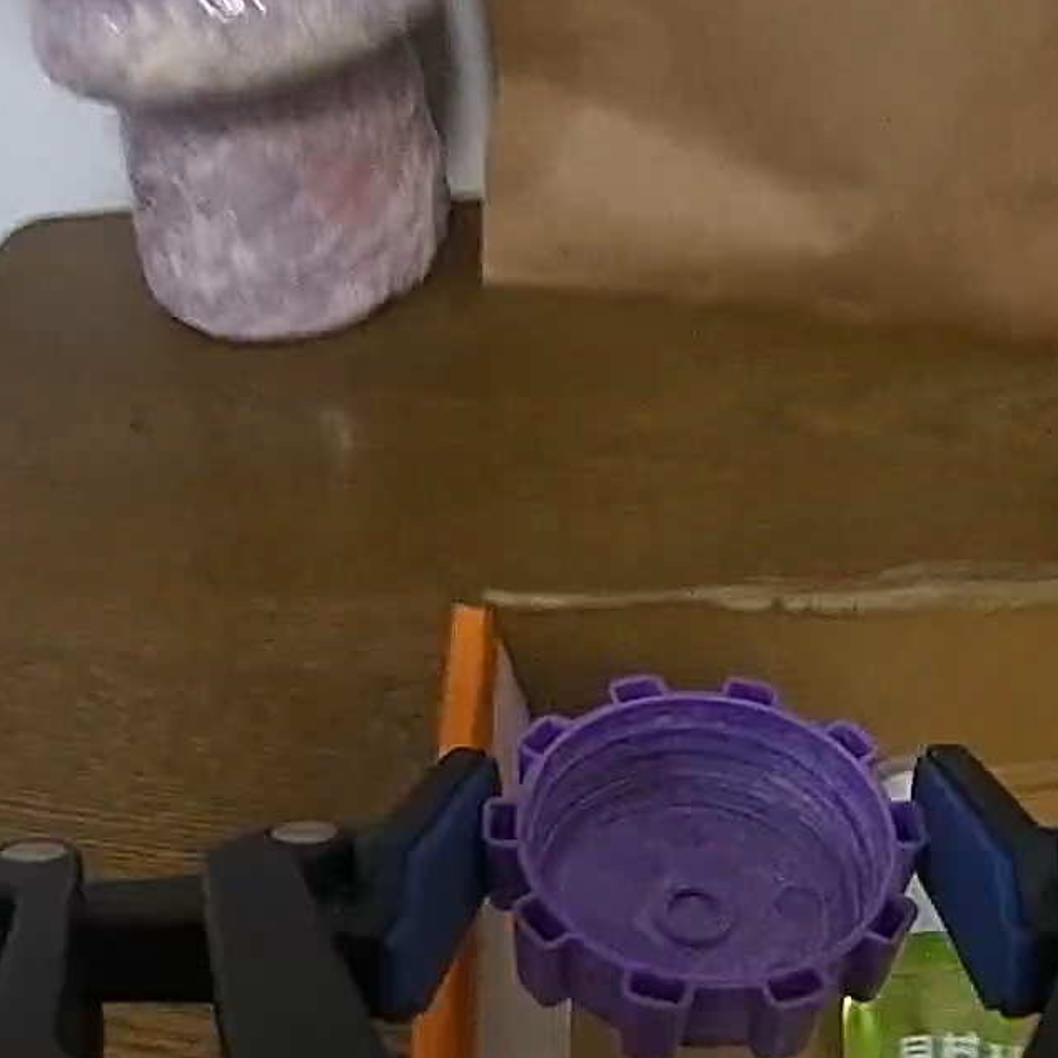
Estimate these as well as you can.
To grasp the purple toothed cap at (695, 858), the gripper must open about 4.6 cm.
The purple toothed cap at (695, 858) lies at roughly 14.4 cm from the camera.
